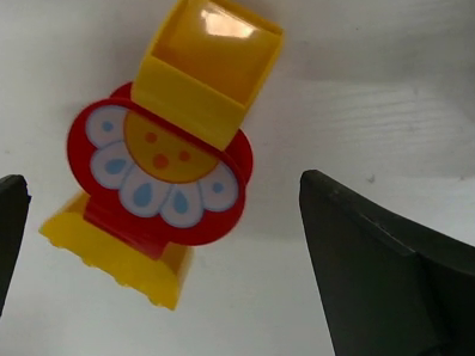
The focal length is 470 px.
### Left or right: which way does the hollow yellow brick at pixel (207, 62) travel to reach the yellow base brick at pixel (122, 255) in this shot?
left

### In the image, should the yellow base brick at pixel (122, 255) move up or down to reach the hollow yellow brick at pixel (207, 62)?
up

